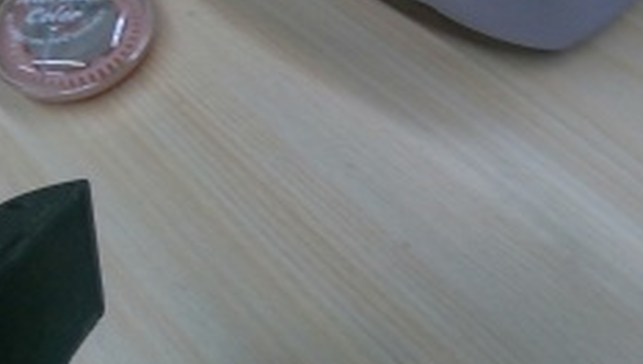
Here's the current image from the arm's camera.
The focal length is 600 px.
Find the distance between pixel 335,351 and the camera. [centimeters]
14.9
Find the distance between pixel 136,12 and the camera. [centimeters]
19.4
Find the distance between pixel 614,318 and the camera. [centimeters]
14.8
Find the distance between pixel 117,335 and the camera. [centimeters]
15.3
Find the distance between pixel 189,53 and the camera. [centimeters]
19.3
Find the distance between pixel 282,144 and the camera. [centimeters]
17.5
